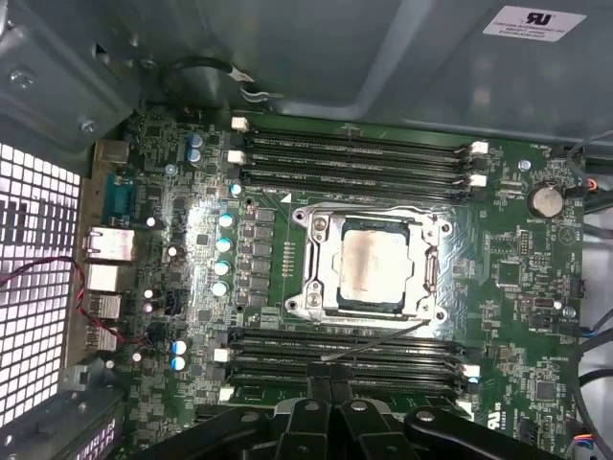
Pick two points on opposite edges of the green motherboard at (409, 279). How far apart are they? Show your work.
Real size: about 28.8 cm
Edge pixels: (136, 282), (579, 278)
Size in pixels = sqrt((579 - 136)^2 + (282 - 278)^2) = 443 px
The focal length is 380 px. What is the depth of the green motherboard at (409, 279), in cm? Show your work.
Distance from the camera = focal length * real size / size in pixels = 380 * 28.8 / 443 = 24.7 cm
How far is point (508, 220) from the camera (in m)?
0.250
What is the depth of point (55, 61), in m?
0.130
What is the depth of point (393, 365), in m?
0.238
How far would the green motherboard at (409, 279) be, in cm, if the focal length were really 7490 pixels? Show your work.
Distance from the camera = focal length * real size / size in pixels = 7490 * 28.8 / 443 = 486.9 cm
